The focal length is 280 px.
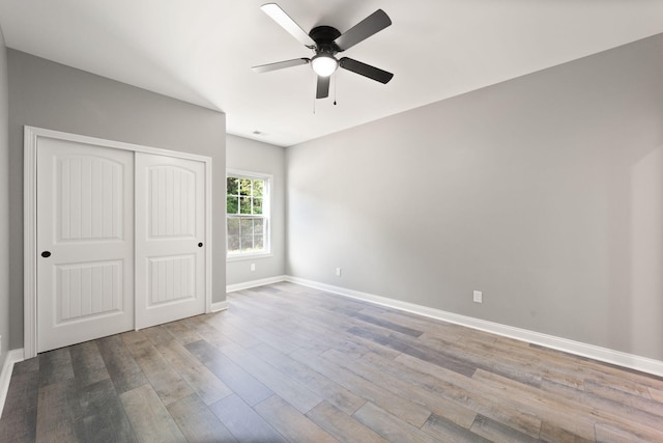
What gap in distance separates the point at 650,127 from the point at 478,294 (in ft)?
6.90

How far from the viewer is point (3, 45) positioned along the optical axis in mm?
2322

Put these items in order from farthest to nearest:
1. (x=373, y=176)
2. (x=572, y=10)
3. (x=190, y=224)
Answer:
(x=373, y=176), (x=190, y=224), (x=572, y=10)

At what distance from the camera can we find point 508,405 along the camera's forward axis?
1910 mm

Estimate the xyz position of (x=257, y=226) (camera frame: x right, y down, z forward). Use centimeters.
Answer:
(-143, 10, 539)

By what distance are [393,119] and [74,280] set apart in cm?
421

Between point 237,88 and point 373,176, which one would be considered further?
point 373,176

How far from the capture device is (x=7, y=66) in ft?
8.07

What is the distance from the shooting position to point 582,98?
2629 millimetres

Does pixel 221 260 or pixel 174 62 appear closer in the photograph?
pixel 174 62

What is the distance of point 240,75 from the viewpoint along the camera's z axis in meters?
2.92

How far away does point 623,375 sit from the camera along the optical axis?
90.0 inches

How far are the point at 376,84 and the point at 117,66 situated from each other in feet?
8.61

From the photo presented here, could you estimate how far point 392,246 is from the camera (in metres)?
4.04

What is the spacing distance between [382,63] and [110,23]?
2273 mm

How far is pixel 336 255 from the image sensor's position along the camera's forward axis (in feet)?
15.7

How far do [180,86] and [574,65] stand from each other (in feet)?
13.2

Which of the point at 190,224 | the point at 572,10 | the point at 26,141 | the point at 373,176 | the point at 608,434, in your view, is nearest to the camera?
the point at 608,434

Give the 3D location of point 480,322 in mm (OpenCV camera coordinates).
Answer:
(1706, 1153, 3209)

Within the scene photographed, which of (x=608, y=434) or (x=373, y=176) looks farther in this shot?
(x=373, y=176)

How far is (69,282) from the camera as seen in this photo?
2.78 m

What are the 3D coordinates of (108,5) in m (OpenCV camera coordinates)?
(-1.58, -1.52, 1.98)

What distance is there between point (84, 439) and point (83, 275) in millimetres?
1809
